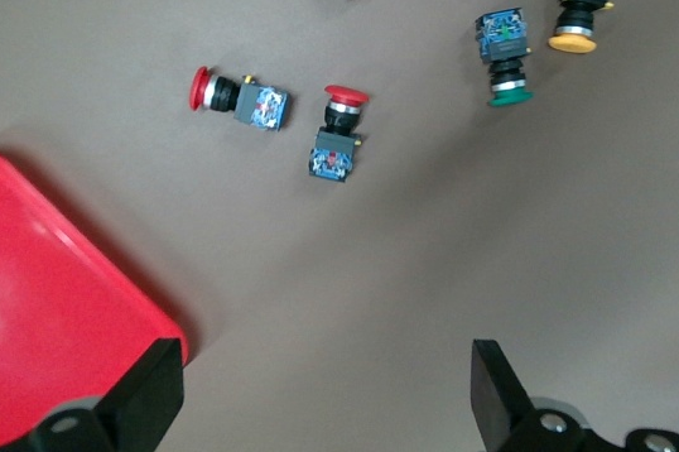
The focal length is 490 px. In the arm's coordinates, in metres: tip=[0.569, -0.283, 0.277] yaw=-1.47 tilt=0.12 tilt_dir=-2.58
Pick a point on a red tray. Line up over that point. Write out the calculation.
Red tray: at (38, 287)
Where the gripper would land: (330, 178)
Offset right in the picture: about -0.270 m
Offset up in the picture: about -0.099 m
Picture right, in the arm's axes = (cos(yaw), sin(yaw)) = (cos(-1.47), sin(-1.47)) = (0.101, -0.995)
Picture up, in the arm's axes = (-sin(yaw), cos(yaw)) = (0.995, 0.101)
Move = offset right * picture right + offset up * picture up = -0.270 * (0.101, -0.995) + (-0.099) * (0.995, 0.101) = (-0.126, 0.259) m
New position = tip + move = (0.569, -0.283) + (-0.126, 0.259) = (0.443, -0.024) m
Distance to move = sqrt((-0.126)^2 + 0.259^2) = 0.288 m
Already lined up (within 0.02 m)? 0.288 >= 0.02, so no
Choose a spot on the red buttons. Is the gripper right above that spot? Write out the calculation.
Red buttons: at (241, 96)
Where the gripper would land: (330, 178)
Offset right in the picture: about -0.070 m
Offset up in the picture: about 0.071 m
Picture right, in the arm's axes = (cos(yaw), sin(yaw)) = (cos(-1.47), sin(-1.47)) = (0.101, -0.995)
Picture up, in the arm's axes = (-sin(yaw), cos(yaw)) = (0.995, 0.101)
Move = offset right * picture right + offset up * picture up = -0.070 * (0.101, -0.995) + 0.071 * (0.995, 0.101) = (0.064, 0.077) m
New position = tip + move = (0.569, -0.283) + (0.064, 0.077) = (0.633, -0.206) m
Distance to move = sqrt(0.064^2 + 0.077^2) = 0.100 m
Lined up (within 0.02 m)? 0.100 >= 0.02, so no
